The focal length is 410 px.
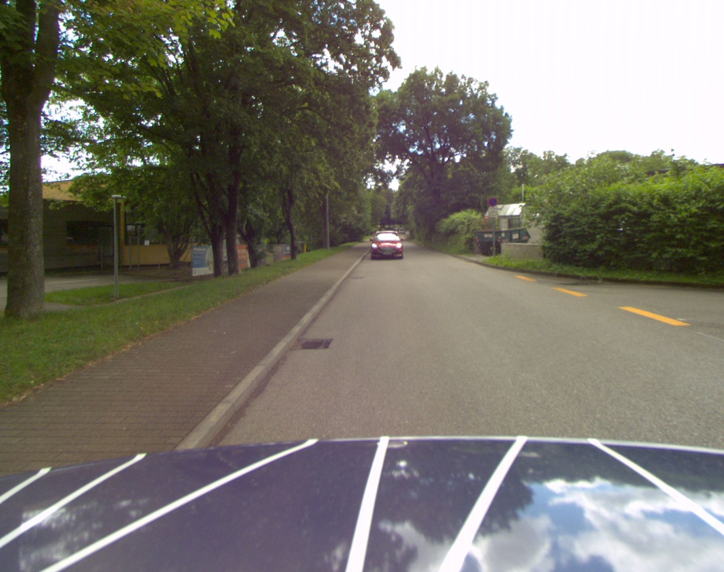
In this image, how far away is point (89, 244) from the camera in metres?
25.0

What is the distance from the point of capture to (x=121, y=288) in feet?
62.0

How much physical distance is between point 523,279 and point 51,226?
24513 millimetres

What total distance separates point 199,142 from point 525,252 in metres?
12.3

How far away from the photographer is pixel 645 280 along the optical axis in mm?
10662

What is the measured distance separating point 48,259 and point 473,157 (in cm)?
3827

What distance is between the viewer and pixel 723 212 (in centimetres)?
924

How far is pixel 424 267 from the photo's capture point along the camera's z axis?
1825 centimetres

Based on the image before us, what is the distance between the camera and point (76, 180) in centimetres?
1502

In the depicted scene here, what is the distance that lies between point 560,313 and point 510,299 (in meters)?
1.83

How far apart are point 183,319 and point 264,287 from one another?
4.28 meters

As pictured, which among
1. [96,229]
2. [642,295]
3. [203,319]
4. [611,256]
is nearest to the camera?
[203,319]

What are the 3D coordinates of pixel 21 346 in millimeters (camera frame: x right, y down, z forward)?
(-4389, 752, 5701)

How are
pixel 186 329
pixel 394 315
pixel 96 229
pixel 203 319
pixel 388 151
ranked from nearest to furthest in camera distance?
pixel 186 329 → pixel 203 319 → pixel 394 315 → pixel 96 229 → pixel 388 151

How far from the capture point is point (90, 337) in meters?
6.05

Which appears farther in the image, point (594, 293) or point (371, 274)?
point (371, 274)

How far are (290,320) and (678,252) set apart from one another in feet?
33.2

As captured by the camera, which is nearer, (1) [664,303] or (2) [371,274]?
(1) [664,303]

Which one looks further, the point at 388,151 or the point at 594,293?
the point at 388,151

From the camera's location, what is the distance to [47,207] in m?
22.8

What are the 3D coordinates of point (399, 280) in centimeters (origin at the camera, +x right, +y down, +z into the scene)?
(134, -22, 1382)

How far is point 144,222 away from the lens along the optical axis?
25.5 m

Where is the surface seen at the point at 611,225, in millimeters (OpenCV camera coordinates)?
(7470, -1784, 11544)
